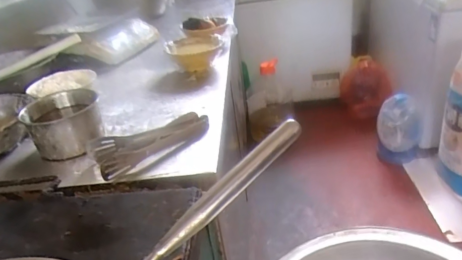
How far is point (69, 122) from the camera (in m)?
0.71
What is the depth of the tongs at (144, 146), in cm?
71.5
